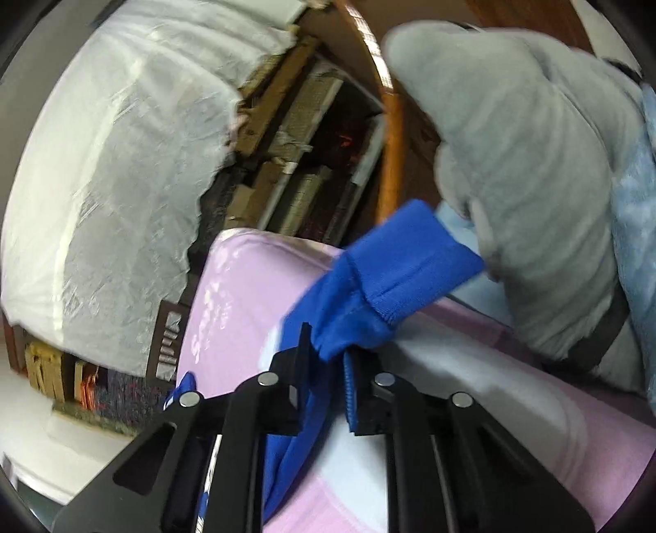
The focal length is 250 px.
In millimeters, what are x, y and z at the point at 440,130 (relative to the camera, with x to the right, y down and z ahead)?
(91, -108, 162)

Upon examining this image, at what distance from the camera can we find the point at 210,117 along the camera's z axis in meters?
0.843

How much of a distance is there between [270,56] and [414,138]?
0.978 m

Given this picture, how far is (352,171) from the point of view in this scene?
51.65 inches

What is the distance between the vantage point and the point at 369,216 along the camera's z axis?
1.406 meters

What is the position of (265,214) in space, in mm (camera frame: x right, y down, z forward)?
(-271, -249, 1127)

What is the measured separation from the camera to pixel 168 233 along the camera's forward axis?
90.6cm

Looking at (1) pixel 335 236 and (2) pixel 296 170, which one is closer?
(2) pixel 296 170

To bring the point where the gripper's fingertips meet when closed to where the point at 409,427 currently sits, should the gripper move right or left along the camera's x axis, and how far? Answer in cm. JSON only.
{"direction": "right", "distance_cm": 2.2}

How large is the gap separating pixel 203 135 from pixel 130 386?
144.1 centimetres

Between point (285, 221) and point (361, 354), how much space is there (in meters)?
1.157

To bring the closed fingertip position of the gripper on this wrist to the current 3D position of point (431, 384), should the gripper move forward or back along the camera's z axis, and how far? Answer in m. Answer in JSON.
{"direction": "back", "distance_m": 0.029}

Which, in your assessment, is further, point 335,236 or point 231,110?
point 335,236

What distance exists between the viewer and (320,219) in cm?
128.3

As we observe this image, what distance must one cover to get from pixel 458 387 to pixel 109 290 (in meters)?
1.212

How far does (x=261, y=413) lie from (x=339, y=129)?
1.385 metres

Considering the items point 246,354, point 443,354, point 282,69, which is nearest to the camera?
point 443,354

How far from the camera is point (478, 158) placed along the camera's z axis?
138mm

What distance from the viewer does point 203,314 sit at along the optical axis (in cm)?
47.1

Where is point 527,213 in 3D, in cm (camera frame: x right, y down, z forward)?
(13.2, -3.6, 12.2)

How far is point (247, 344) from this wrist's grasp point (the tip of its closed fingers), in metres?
0.160

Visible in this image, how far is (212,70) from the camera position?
2.474 ft

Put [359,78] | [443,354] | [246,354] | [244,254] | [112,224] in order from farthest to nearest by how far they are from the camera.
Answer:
[359,78], [112,224], [244,254], [246,354], [443,354]

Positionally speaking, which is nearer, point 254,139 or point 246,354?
point 246,354

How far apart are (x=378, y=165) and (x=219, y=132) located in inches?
35.17

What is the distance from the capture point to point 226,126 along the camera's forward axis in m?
0.890

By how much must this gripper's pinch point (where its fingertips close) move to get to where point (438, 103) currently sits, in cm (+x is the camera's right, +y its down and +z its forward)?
(8.4, -16.0, 1.5)
